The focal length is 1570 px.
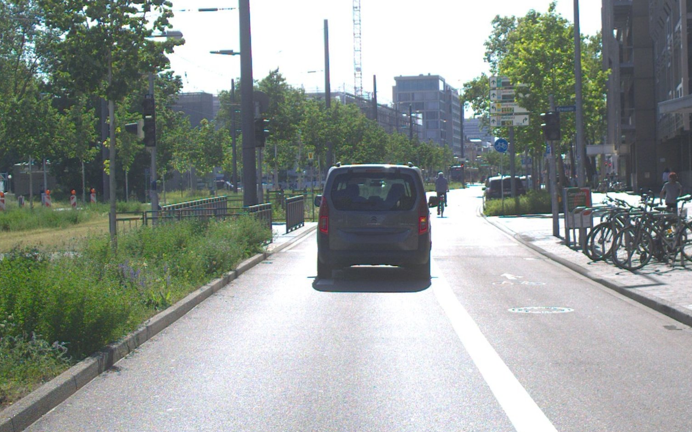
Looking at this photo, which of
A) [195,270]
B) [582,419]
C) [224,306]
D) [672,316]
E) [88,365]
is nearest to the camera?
[582,419]

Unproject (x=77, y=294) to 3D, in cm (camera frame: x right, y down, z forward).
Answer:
(-221, 64, 1298)

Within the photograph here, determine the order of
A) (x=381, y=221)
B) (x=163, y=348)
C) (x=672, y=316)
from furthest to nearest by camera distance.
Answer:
(x=381, y=221), (x=672, y=316), (x=163, y=348)

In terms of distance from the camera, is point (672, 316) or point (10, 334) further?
point (672, 316)

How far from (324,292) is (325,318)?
4134 millimetres

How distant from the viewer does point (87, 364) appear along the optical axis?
12.3 metres

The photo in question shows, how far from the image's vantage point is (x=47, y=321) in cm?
1281

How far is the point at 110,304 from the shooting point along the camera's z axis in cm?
1303

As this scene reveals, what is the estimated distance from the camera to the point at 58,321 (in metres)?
12.8

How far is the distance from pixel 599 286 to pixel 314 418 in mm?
12904

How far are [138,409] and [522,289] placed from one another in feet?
39.9

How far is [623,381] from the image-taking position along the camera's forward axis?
484 inches

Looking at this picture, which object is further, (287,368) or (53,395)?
(287,368)

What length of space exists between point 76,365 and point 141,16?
1272 centimetres

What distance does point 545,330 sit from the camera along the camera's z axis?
53.4ft

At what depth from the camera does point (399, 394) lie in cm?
1135

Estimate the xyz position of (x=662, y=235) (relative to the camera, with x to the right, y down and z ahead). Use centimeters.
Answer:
(501, 30, 2482)

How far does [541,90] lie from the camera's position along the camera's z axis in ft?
215

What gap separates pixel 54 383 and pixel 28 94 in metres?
56.8

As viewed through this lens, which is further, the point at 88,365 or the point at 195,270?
the point at 195,270

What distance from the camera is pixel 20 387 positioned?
11023 mm

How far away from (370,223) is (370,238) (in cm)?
31

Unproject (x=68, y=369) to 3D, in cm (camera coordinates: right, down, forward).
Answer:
(-204, 113, 1160)
